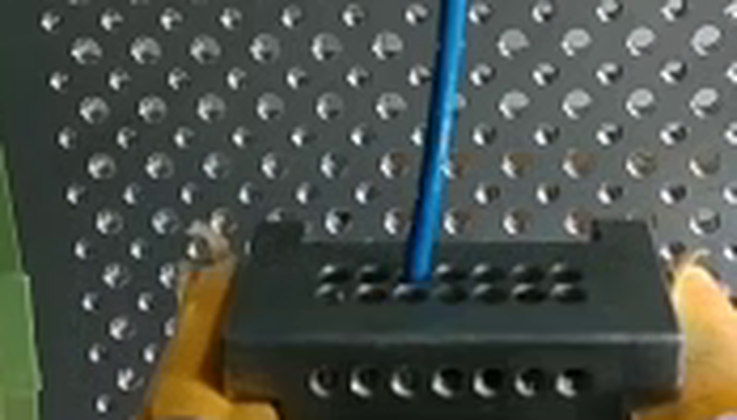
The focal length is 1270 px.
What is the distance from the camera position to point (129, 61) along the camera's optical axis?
419 mm

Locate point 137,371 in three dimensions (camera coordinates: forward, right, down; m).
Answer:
(0.461, -0.082, 0.057)

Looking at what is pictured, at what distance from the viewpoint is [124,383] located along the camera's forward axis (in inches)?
18.34

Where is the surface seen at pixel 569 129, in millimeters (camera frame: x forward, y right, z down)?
(403, 64, -26)

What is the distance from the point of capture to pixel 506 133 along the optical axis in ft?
1.335

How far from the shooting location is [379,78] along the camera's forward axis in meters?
0.408

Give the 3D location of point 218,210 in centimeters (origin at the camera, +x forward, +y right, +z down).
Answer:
(43.3, -5.1, 0.0)

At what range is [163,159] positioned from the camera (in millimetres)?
432

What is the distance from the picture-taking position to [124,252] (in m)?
0.445

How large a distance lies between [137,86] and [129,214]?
0.045 metres

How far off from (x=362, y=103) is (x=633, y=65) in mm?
88

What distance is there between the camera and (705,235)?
1.345 ft

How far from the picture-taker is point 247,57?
412 mm

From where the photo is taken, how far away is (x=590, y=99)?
0.399 metres

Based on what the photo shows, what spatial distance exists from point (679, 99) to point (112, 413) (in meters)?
0.230
